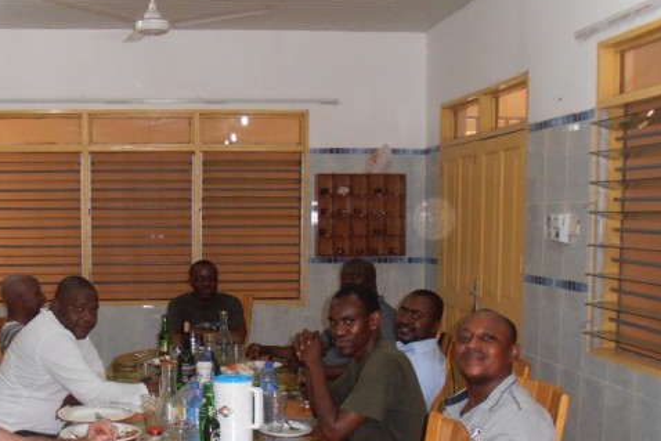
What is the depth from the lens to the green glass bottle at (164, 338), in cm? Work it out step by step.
Edge pixels: (164, 314), (164, 356)
Real span across the line of sight ~ 22.4 cm
Apparent span = 356 - 314 = 42 px
Focal length ~ 910 px
Distance = focal length * real span / apparent span = 910 * 22.4 / 42 = 485.3 cm
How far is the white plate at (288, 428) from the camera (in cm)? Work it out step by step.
Edge pixels: (258, 428), (312, 428)
Real span across the line of sight ~ 18.6 cm
Apparent span = 312 - 258 = 54 px
Distance = focal length * real span / apparent span = 910 * 18.6 / 54 = 313.4 cm
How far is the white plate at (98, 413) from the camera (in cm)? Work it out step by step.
Edge pixels: (57, 413), (139, 413)
Real span across the line of sight ~ 31.9 cm
Apparent span = 139 - 57 = 82 px
Distance = focal length * real span / apparent span = 910 * 31.9 / 82 = 354.0 cm
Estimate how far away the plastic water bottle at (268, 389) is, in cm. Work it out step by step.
Edge pixels: (267, 360), (273, 424)
Real span across the line of sight ~ 23.0 cm
Apparent span = sqrt((273 - 267)**2 + (424 - 360)**2) = 64 px
Distance = focal length * real span / apparent span = 910 * 23.0 / 64 = 327.0 cm
